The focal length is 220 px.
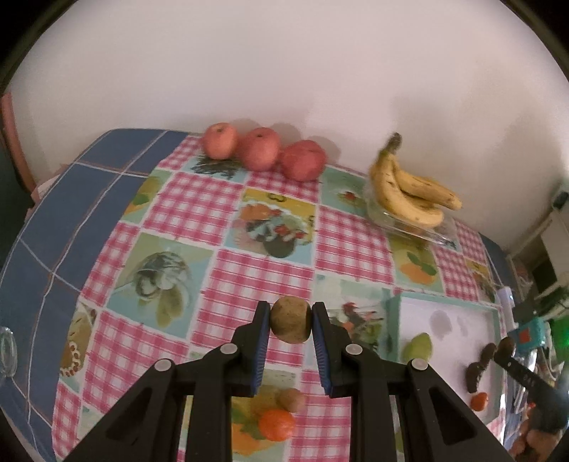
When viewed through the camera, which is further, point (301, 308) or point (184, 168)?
point (184, 168)

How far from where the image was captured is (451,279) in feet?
1.064

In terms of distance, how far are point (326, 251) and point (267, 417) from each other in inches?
8.68

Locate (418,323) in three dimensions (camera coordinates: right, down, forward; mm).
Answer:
(189, 107, 265)

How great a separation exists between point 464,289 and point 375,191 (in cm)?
26.7

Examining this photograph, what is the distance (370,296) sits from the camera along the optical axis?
277 mm

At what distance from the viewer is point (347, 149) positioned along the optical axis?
1.317 feet

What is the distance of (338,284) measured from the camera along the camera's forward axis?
27.6 cm

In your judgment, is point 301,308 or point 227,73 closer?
point 301,308

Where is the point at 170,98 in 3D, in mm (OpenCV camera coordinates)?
(-254, -326, 336)

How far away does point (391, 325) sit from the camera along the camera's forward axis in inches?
9.79

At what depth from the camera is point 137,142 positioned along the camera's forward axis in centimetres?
35.7

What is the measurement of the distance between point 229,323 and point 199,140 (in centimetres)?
37.3

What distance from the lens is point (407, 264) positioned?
0.318 metres

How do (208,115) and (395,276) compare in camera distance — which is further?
(208,115)

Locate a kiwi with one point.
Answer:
(290, 320)

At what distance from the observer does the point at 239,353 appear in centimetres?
7.2

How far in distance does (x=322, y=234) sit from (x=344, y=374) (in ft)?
0.851
